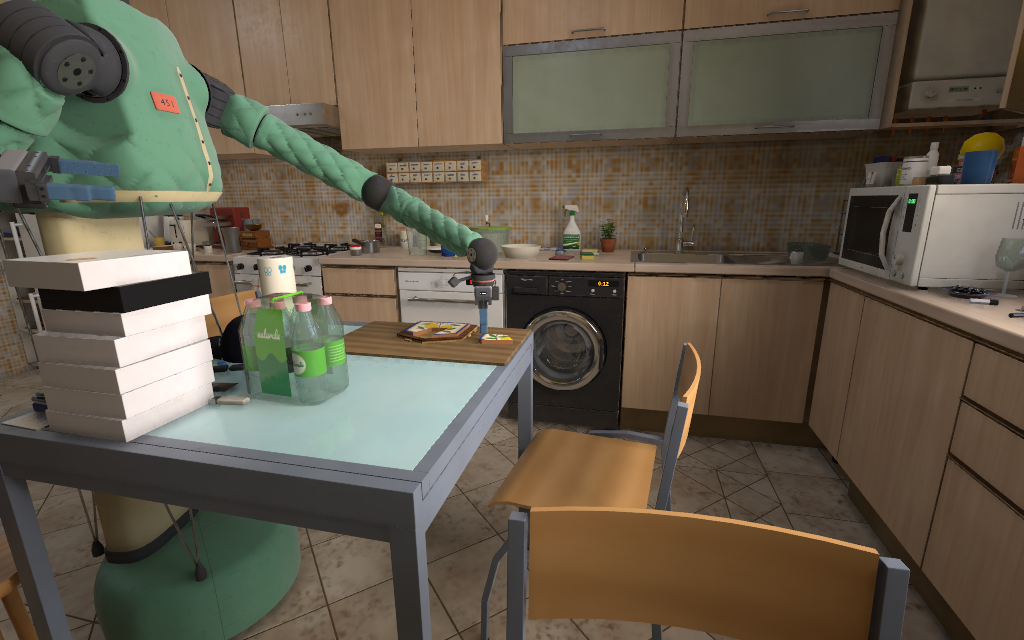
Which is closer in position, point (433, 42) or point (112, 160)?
point (112, 160)

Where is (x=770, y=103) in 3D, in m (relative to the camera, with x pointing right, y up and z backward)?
(1.239, 1.038, -2.282)

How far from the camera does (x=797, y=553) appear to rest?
1.925 ft

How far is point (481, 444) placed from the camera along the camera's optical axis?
7.922ft

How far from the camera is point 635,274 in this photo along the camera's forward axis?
2.289m

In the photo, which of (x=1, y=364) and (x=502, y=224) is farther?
(x=1, y=364)

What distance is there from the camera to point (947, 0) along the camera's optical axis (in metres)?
2.036

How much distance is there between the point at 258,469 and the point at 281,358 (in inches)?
10.65

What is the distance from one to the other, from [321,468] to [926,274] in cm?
185.8

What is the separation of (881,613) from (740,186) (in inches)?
99.68

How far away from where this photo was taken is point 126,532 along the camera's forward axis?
52.19 inches

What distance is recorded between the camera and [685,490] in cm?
201.8

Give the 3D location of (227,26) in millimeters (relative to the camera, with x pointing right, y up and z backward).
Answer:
(-1682, 1735, -2813)

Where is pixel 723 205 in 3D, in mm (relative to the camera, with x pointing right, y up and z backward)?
(1207, 653, -2716)

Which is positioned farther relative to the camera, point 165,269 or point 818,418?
point 818,418

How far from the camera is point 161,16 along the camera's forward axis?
2.899 m

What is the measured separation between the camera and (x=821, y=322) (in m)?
2.172

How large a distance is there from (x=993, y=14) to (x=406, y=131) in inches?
107.68

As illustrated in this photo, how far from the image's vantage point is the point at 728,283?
2.205 meters

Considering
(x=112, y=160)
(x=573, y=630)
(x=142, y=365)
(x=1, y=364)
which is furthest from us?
(x=1, y=364)

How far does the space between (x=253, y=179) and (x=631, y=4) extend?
2.709 metres

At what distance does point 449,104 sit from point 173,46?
1575 millimetres

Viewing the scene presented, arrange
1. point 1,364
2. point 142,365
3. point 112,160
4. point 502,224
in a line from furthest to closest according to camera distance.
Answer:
1. point 1,364
2. point 502,224
3. point 112,160
4. point 142,365
